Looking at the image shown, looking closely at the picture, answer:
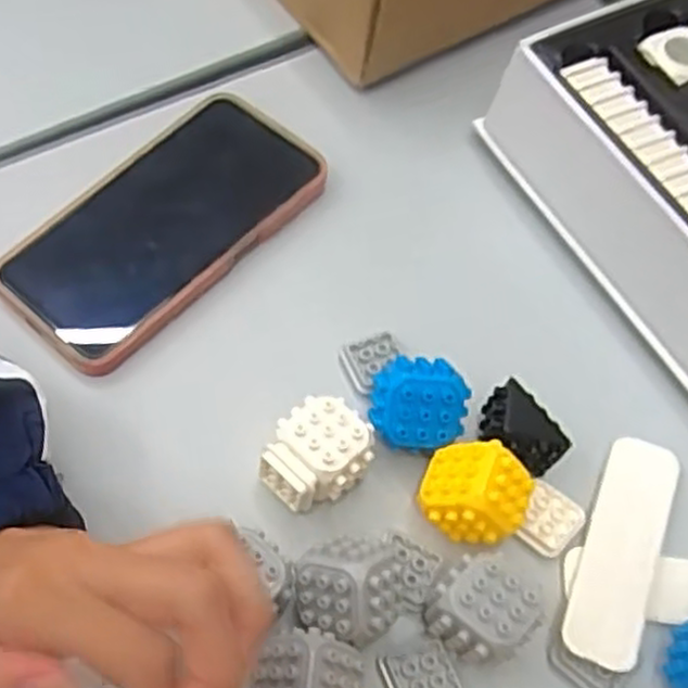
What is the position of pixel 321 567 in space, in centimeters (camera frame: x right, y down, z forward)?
(-0.9, 8.4, 29.0)

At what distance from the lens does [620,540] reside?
0.35m

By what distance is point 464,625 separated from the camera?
294 mm

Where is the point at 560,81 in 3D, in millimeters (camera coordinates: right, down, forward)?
(91, -114, 414)

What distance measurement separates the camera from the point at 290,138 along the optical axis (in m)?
0.43

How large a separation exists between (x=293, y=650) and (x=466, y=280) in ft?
0.74

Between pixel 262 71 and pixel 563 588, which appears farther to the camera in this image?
pixel 262 71

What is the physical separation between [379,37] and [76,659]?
1.173 ft

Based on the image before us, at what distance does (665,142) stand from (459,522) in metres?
0.20

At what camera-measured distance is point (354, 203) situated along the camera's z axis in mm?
437

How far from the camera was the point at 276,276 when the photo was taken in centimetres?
40.4

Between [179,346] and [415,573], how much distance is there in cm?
15.1

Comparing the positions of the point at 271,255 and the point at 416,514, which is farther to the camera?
the point at 271,255

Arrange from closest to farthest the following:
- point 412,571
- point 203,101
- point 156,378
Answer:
point 412,571
point 156,378
point 203,101

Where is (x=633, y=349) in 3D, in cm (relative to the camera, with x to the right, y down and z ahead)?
(13.3, 0.7, 42.0)

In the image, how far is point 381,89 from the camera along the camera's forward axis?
0.48 metres

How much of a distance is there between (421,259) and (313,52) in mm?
147

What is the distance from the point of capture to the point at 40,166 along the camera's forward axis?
0.43 m

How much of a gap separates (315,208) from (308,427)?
0.14m

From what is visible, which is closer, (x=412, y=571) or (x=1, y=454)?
(x=1, y=454)

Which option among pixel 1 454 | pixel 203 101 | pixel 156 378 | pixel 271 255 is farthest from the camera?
pixel 203 101

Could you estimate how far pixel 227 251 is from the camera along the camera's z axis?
39.3 centimetres

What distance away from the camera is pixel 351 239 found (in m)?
0.43
